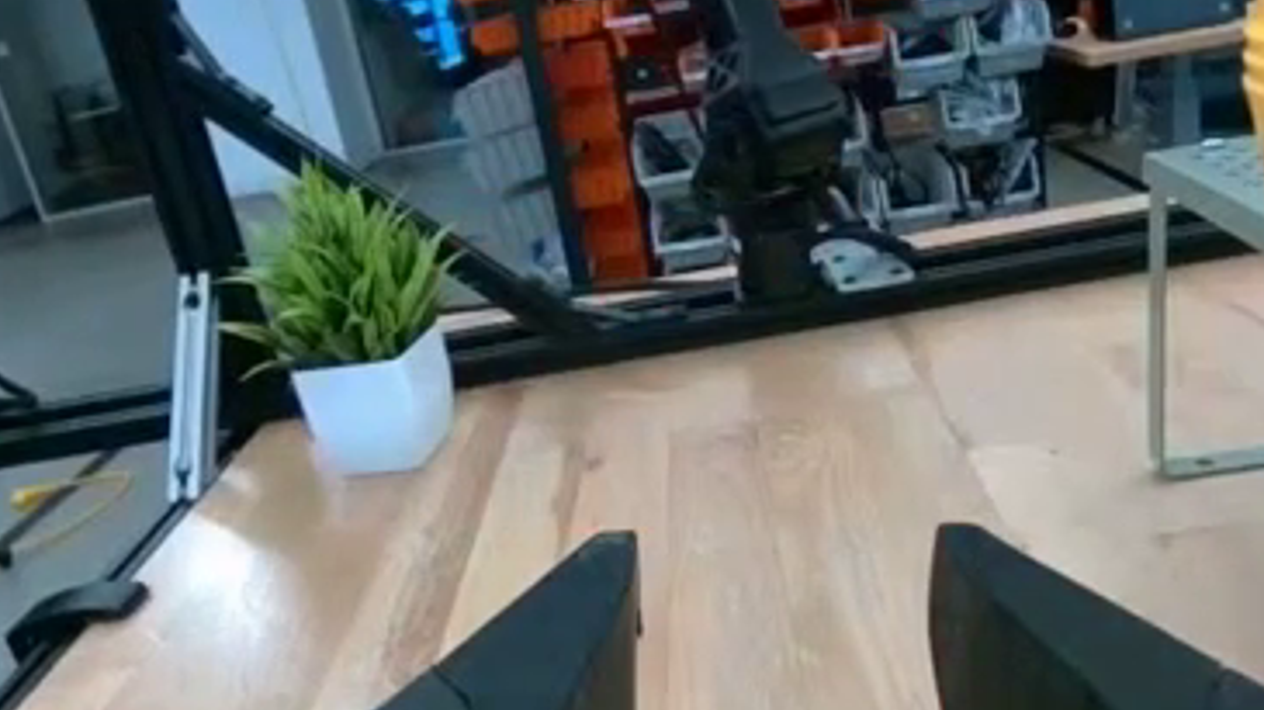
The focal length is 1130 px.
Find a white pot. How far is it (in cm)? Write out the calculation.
Pixel: (372, 406)
Opposite edges: (312, 433), (451, 388)
Apparent size = sqrt((451 - 312)^2 + (433 - 388)^2) = 146 px
Actual size: about 7.9 cm
Depth = focal length * actual size / apparent size = 1130 * 7.9 / 146 = 61.1 cm
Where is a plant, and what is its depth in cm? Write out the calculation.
Pixel: (341, 275)
Opposite edges: (251, 259), (430, 323)
Apparent size = sqrt((430 - 251)^2 + (323 - 259)^2) = 190 px
Actual size: about 10.0 cm
Depth = focal length * actual size / apparent size = 1130 * 10.0 / 190 = 59.5 cm
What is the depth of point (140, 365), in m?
3.439
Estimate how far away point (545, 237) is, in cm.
272.7
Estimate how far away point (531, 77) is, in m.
2.534
